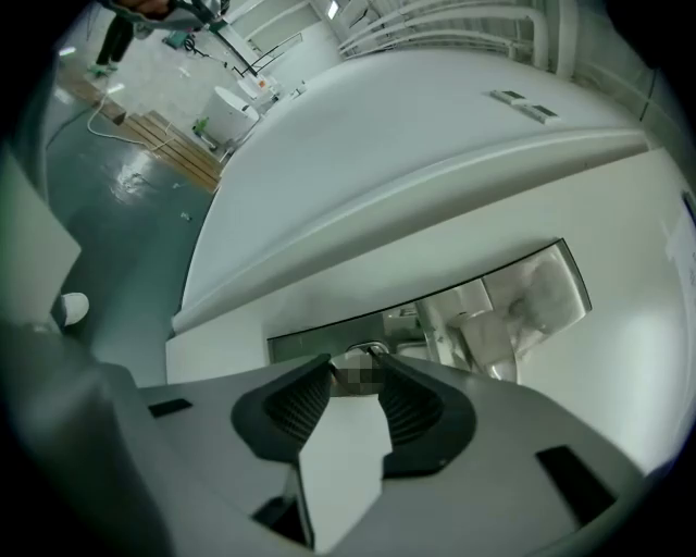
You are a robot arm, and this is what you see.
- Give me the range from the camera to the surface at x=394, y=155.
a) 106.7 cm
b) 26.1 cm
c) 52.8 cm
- b
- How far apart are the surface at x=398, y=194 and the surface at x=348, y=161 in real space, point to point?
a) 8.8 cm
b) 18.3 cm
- b
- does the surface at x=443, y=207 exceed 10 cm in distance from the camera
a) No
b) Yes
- b
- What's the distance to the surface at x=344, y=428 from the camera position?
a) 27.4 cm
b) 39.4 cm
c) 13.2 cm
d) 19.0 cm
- c
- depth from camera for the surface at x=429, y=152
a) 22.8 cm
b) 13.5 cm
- a
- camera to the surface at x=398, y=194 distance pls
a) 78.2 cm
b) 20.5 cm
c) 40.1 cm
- b
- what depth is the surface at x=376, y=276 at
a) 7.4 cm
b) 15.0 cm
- b
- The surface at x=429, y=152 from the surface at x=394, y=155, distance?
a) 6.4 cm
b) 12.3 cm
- a
